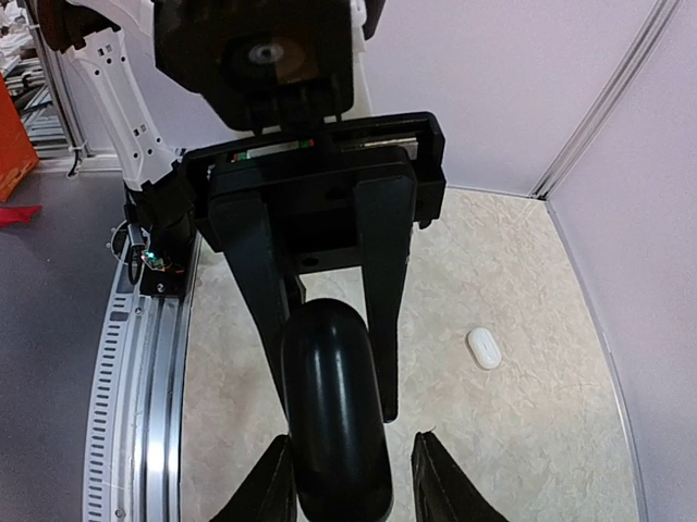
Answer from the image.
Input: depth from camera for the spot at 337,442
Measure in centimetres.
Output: Somewhere near 8.2 centimetres.
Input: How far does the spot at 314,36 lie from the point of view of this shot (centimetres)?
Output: I'd estimate 6.1 centimetres.
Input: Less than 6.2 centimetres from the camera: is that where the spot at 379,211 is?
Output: no
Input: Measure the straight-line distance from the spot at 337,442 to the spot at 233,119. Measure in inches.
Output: Straight line: 3.2 inches.
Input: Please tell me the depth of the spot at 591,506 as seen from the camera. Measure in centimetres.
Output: The depth is 40.6 centimetres.
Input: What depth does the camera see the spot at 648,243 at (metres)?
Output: The spot at 648,243 sits about 0.518 metres away.
